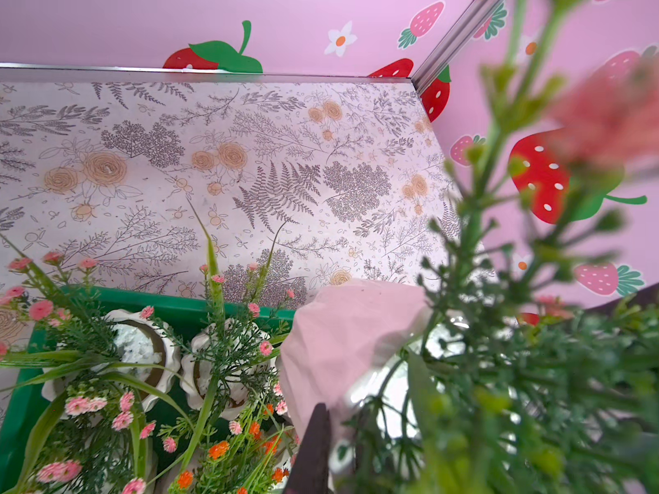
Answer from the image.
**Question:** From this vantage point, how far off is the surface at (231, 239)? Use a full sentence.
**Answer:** The range from the camera to the surface at (231, 239) is 37.5 centimetres.

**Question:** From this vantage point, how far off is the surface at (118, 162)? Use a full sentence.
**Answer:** The range from the camera to the surface at (118, 162) is 34.8 centimetres.

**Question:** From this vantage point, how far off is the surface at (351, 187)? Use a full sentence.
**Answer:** The range from the camera to the surface at (351, 187) is 48.2 centimetres.

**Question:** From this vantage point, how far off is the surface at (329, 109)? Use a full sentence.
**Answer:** The range from the camera to the surface at (329, 109) is 51.0 centimetres.

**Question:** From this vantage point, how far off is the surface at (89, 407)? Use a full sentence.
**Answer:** The range from the camera to the surface at (89, 407) is 16.3 centimetres.

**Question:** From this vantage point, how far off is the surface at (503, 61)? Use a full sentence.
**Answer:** The range from the camera to the surface at (503, 61) is 55.0 centimetres.

